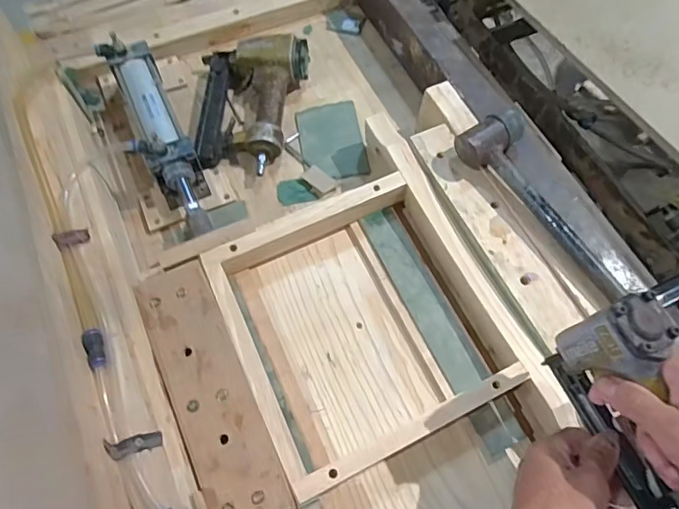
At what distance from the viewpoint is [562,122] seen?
28.32 inches

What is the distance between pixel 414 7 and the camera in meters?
0.72

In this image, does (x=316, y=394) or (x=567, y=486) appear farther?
(x=316, y=394)

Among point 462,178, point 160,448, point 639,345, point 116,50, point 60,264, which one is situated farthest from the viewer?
point 116,50

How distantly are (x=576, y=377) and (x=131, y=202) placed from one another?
583 mm

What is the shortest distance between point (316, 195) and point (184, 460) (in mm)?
375

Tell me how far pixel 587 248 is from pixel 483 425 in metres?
0.23

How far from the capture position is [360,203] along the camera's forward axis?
0.59 m

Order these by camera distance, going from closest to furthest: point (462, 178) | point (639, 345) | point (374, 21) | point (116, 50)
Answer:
1. point (639, 345)
2. point (462, 178)
3. point (116, 50)
4. point (374, 21)

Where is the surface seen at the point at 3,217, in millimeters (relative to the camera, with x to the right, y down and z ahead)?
(-334, -37, 478)

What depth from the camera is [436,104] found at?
0.66 meters

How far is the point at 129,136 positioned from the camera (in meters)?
0.71

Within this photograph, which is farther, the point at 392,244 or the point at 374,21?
the point at 374,21

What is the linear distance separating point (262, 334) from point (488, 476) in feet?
0.97

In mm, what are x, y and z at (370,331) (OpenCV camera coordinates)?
(38, 93, 586)

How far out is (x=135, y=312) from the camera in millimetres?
518

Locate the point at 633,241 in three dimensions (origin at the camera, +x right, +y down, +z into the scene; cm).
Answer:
(40.8, -1.8, 66.7)

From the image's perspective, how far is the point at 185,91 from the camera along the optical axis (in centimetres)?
74.6

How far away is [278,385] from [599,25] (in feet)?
2.14

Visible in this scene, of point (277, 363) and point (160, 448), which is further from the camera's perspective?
point (277, 363)

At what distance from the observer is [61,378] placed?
0.43 m

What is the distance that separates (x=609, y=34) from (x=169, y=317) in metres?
0.69

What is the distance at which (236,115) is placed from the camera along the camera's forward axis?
0.73 m
